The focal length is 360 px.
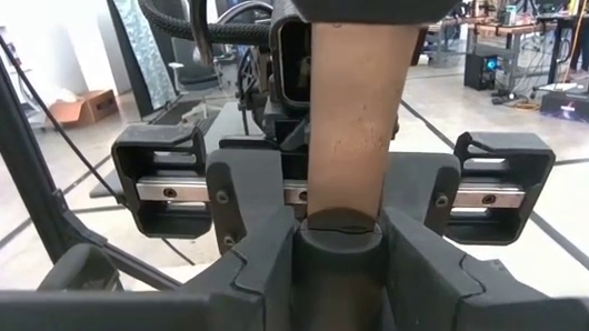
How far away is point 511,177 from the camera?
0.513 ft

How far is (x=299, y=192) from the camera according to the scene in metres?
0.137

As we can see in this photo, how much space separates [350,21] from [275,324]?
64 millimetres

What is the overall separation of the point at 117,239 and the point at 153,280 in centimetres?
216.7

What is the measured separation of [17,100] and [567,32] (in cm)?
494.9

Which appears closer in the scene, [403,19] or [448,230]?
[403,19]

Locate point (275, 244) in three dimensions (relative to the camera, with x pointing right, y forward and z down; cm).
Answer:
(-0.4, 7.8, 1.7)

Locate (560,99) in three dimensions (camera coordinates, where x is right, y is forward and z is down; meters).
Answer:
(2.775, 3.585, -0.688)

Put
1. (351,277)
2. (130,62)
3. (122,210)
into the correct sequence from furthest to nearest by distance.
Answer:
(130,62) → (122,210) → (351,277)

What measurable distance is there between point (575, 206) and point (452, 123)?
5.632 feet

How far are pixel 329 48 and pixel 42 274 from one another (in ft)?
8.910

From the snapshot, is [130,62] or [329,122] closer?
[329,122]

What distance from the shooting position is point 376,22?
72mm

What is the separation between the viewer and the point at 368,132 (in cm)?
8.5

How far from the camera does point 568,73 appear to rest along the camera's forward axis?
157.99 inches

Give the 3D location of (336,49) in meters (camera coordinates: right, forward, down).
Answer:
(0.009, 0.077, -0.025)

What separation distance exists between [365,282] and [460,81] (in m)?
5.929

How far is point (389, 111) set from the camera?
0.270ft

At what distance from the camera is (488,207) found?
158 mm

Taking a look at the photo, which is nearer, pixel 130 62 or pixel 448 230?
pixel 448 230

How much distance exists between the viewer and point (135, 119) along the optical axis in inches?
199.53

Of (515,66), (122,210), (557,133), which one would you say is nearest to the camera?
(122,210)

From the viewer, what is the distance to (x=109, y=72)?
18.169 ft
